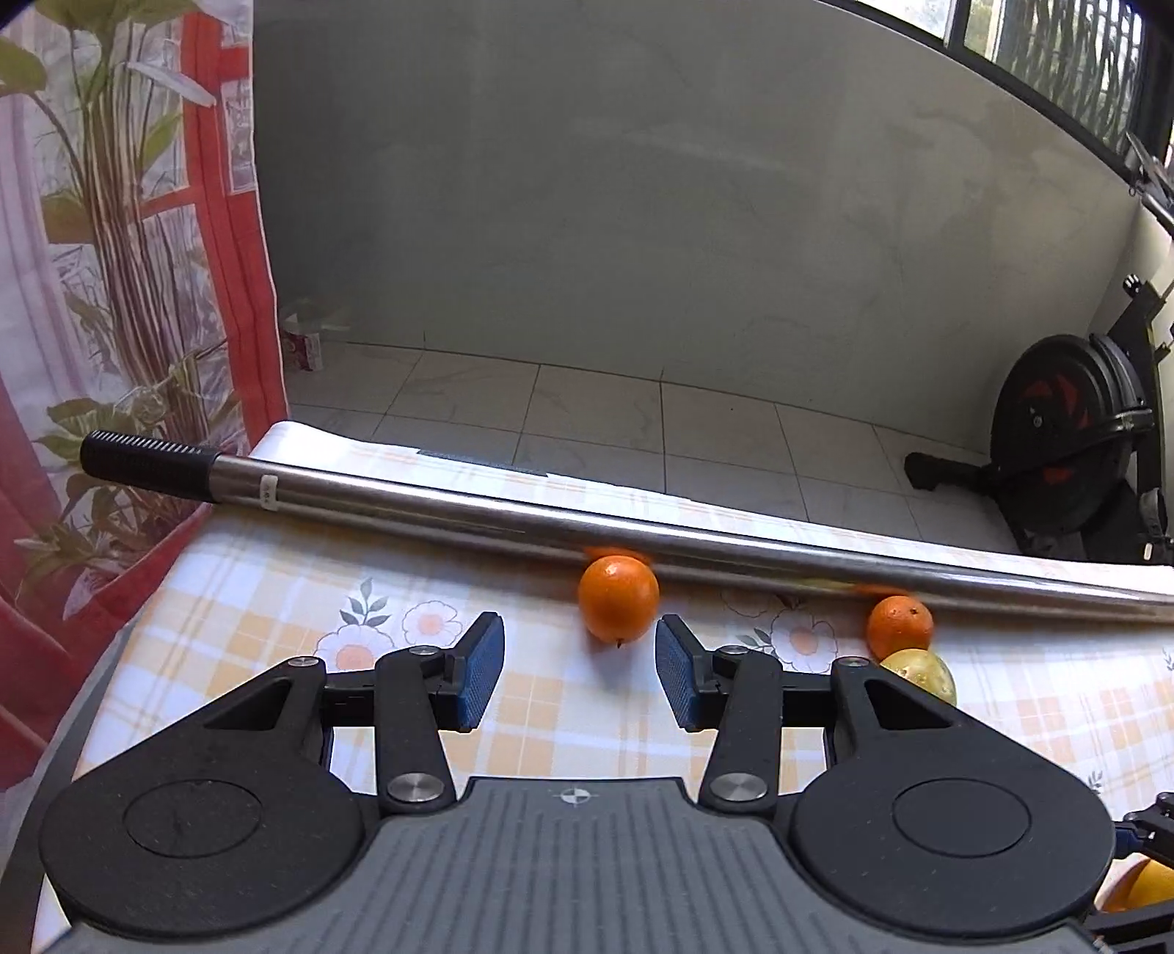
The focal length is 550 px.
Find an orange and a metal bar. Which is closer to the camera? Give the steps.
Orange: at (617, 588), depth ~ 22.9 cm
Metal bar: at (454, 518), depth ~ 26.1 cm
Depths: 22.9 < 26.1
Answer: orange
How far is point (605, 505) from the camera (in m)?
0.32
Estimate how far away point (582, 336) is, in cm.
127.0
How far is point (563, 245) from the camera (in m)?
1.11
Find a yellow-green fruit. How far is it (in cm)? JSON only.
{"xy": [923, 667], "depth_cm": 20.0}
